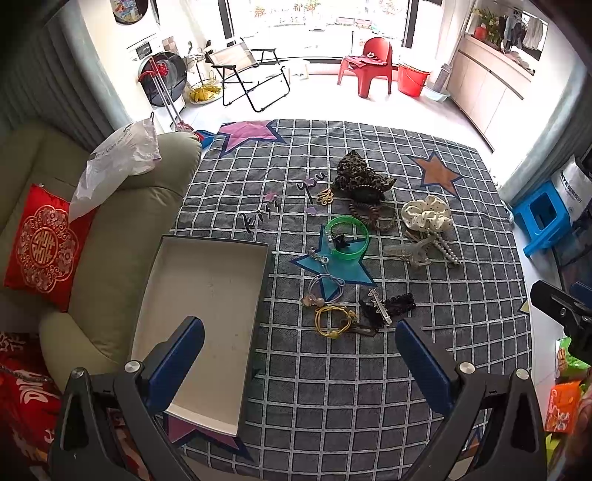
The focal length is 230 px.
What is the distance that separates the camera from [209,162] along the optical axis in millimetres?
485

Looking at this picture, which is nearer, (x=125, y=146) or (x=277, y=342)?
(x=277, y=342)

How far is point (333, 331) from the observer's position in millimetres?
311

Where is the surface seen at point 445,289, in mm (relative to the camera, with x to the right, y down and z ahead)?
(254, 63, 333)

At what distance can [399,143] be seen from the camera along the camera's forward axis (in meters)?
0.492

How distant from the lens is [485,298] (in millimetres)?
317

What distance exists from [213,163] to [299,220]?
0.869 ft

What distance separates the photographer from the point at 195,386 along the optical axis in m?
0.287

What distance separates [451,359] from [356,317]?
260 mm

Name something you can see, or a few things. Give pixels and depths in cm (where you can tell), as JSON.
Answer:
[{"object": "black clip", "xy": [393, 305], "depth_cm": 32.4}, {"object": "yellow hair tie", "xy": [332, 320]}, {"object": "pearl strand", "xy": [450, 254]}, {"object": "green bangle", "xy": [348, 236]}, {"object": "empty white box", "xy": [207, 318], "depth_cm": 33.0}, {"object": "beige sofa", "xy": [122, 236], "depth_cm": 52.5}]

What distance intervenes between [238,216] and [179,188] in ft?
1.160

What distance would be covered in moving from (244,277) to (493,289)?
1.540 feet

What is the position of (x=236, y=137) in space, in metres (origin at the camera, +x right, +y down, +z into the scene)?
(-0.161, -0.300, 0.524)

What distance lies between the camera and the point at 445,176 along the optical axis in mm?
442

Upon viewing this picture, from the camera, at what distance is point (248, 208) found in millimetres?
418

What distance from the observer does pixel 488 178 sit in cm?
43.8

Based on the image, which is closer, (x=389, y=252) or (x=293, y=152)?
(x=389, y=252)

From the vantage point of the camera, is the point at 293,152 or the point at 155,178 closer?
the point at 293,152
